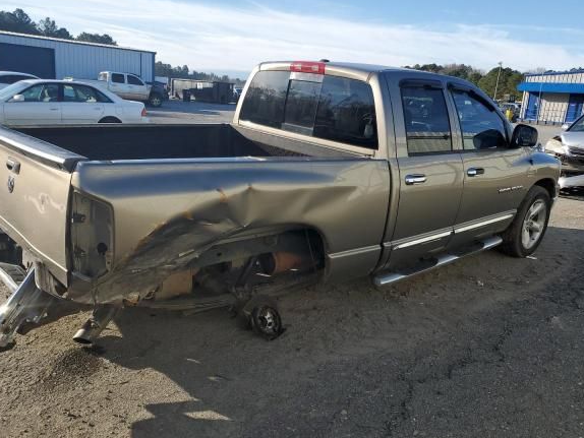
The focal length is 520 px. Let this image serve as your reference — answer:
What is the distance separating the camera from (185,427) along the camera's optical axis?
2812 mm

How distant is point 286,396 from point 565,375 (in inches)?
76.4

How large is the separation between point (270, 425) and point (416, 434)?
2.65ft

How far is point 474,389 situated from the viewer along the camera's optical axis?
3.32m

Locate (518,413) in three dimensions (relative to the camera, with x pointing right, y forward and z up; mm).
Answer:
(1346, 3100, -1156)

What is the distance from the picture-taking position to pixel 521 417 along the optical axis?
307 cm

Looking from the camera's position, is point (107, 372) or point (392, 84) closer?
point (107, 372)

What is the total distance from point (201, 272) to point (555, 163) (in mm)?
4486

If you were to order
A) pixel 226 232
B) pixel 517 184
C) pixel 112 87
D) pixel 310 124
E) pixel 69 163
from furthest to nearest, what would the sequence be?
pixel 112 87 → pixel 517 184 → pixel 310 124 → pixel 226 232 → pixel 69 163

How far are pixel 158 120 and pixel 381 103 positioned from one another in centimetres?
1859

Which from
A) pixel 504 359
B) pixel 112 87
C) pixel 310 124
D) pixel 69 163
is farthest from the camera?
pixel 112 87

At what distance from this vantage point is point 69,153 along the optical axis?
8.87 feet

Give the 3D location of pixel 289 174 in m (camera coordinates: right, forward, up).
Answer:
(-0.02, 3.25, 0.28)

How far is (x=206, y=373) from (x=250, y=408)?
46 cm

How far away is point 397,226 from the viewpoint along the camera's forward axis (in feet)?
13.2

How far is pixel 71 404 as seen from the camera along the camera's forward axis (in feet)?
9.62

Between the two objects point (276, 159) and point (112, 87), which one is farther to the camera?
point (112, 87)

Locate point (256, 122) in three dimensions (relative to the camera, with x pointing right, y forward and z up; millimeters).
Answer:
(-343, 5053, 945)

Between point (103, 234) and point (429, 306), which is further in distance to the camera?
point (429, 306)

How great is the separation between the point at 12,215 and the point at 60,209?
0.80 metres

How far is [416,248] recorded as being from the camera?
435 centimetres

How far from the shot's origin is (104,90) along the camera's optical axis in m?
12.4

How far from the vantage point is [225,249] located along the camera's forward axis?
130 inches
